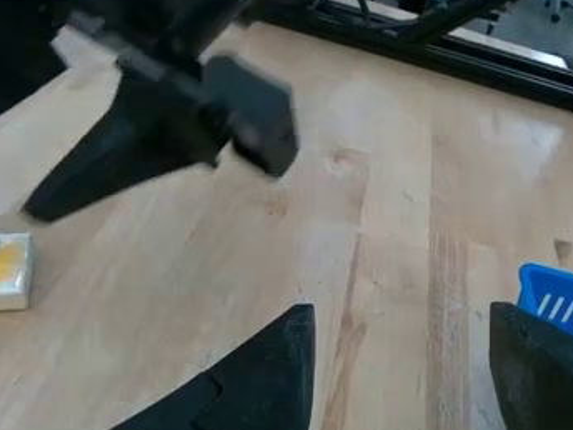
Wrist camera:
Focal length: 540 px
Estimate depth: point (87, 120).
37.7 cm
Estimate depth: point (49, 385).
22.7 cm
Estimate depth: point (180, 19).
21.3 cm
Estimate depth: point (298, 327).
9.2 cm
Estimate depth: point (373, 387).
24.9 cm
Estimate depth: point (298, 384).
8.7 cm
